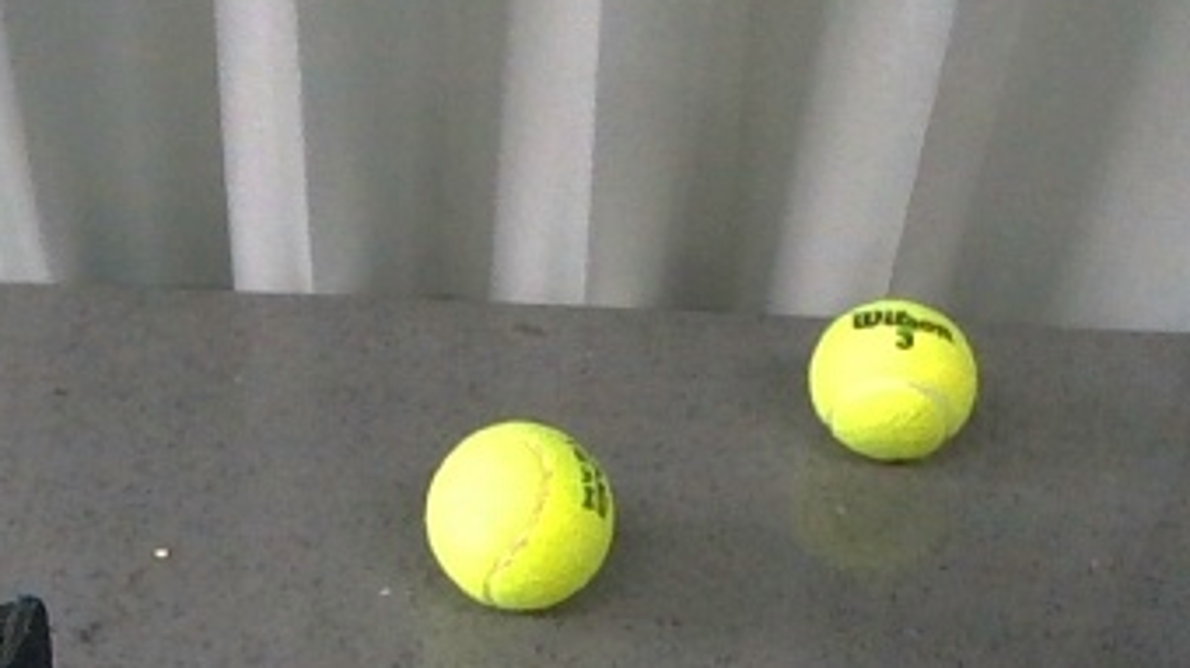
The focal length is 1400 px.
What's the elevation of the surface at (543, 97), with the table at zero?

It's 0.112m up.

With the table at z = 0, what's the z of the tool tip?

The tips are 0.267m up.

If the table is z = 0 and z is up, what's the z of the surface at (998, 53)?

Its height is 0.145m.

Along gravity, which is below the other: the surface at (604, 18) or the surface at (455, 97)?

It's the surface at (455, 97).

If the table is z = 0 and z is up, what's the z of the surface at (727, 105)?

It's 0.107m up.

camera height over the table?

The camera is at 0.337m.

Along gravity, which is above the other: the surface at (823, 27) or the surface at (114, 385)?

The surface at (823, 27) is higher.

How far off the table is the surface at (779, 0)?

Its height is 0.160m.

